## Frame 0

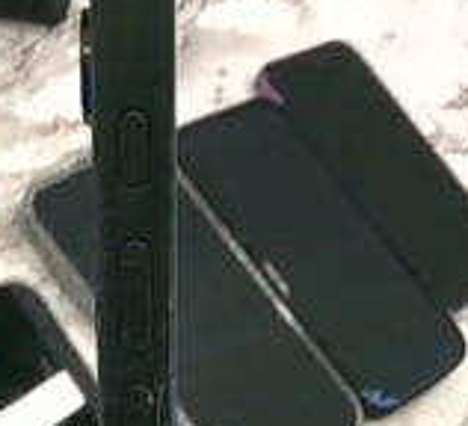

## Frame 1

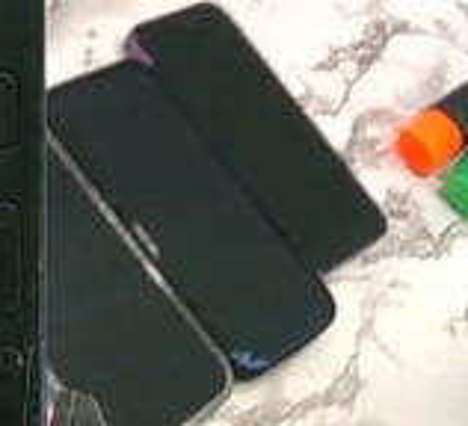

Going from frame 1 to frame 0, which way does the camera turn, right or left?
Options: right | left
left
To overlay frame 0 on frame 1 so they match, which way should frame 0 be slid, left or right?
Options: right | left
left
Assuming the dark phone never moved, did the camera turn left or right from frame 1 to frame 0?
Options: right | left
left
